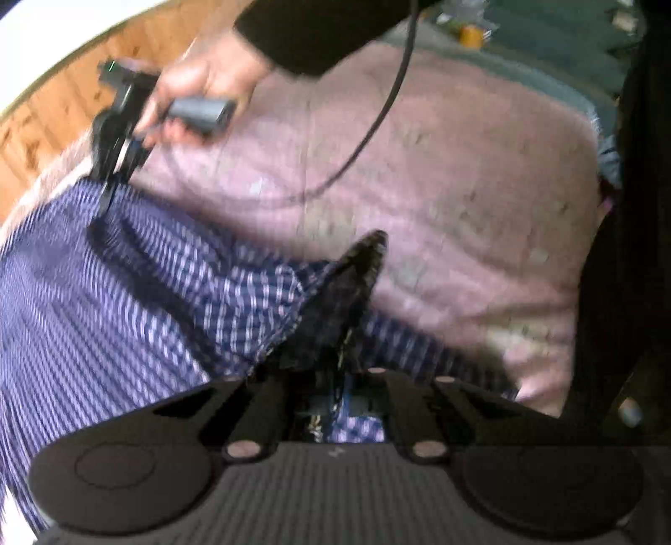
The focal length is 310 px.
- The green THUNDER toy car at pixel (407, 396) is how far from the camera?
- Not visible
